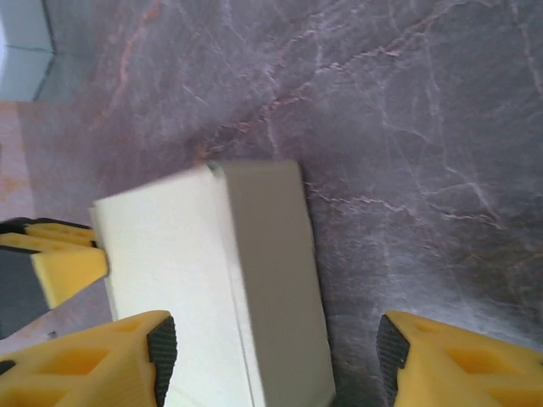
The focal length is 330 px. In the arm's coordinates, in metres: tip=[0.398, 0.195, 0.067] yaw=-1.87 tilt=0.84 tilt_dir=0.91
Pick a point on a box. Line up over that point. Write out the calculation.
Box: pixel (208, 243)
Spot straight below the gripper: (365, 277)
Gap right in the image ≈ -0.041 m
Gap up in the image ≈ 0.014 m
Image right, in the arm's axes = (cos(yaw), sin(yaw)) = (cos(-1.87), sin(-1.87)) = (-0.295, -0.956)
Image up, in the arm's axes = (-sin(yaw), cos(yaw)) = (0.956, -0.295)
Move = gap right × image right + gap up × image up = -0.041 × (-0.295, -0.956) + 0.014 × (0.956, -0.295) = (0.025, 0.035) m
New position = tip + move = (0.398, 0.195) + (0.025, 0.035) = (0.423, 0.230) m
Distance to move = √(0.025² + 0.035²) = 0.043 m
Already lined up (within 0.02 m)? 0.043 ≥ 0.02, so no
